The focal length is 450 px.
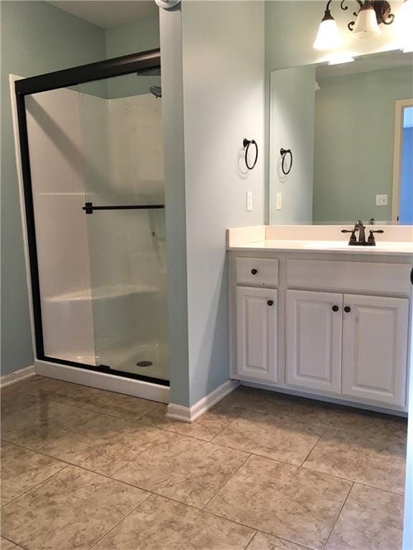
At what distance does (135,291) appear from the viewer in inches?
117

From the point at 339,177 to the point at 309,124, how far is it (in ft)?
1.26

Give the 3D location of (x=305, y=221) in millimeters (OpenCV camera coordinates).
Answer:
(616, -334, 2789)

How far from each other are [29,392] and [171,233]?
4.51 ft

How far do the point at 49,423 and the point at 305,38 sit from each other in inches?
102

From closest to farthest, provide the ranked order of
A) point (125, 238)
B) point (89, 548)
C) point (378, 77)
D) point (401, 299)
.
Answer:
point (89, 548)
point (401, 299)
point (378, 77)
point (125, 238)

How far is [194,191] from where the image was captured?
2.18m

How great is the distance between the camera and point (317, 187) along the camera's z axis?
275cm

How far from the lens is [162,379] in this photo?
2500 mm

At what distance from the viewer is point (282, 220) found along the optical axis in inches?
113

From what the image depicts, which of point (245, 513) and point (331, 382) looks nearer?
point (245, 513)

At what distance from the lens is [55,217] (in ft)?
9.82

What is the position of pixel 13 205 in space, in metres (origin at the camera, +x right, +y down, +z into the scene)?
(-1.21, -0.43, 2.80)

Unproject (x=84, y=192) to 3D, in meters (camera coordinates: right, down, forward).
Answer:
(-0.82, -0.56, 3.00)

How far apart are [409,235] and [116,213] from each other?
1782mm

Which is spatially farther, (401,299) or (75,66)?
(75,66)

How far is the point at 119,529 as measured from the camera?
1.50 m

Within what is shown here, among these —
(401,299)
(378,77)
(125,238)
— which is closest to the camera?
(401,299)

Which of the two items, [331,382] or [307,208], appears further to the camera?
[307,208]

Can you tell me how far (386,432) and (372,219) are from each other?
46.2 inches

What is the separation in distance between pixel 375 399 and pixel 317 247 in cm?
81

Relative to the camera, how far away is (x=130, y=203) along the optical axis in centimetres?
288

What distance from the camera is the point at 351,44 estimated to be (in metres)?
2.51
